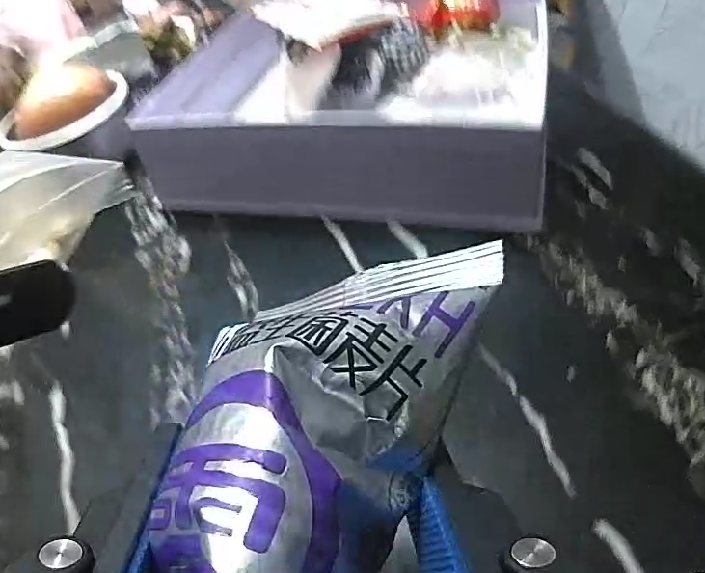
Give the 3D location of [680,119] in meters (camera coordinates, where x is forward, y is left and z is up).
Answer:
(0.512, -0.330, 0.164)

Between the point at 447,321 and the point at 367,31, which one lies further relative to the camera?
the point at 367,31

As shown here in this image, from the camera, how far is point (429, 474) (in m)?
0.105

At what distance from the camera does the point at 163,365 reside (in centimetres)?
25.8

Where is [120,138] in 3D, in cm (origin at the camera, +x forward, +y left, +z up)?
(36.9, 15.5, 10.0)

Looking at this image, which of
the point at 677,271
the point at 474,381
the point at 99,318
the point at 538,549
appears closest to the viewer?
the point at 538,549

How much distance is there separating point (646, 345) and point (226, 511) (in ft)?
0.656

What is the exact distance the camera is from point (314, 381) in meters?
0.101

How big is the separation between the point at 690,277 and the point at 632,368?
63 mm

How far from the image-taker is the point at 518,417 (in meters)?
0.213

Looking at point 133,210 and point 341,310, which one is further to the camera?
point 133,210

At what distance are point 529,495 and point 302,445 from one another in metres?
0.129

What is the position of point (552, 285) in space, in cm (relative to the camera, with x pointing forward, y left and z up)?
(25.6, -9.0, 0.1)

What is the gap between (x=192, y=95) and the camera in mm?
363

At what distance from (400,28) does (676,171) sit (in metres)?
0.202

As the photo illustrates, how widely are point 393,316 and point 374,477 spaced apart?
0.096 feet

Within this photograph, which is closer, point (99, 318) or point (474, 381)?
point (474, 381)

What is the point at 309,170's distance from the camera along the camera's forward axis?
11.63 inches

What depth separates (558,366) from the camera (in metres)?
0.226

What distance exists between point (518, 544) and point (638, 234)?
0.230m

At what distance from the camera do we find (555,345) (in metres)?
0.233

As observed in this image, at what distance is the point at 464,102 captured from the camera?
14.11 inches

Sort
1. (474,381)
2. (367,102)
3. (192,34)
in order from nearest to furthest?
(474,381) < (367,102) < (192,34)
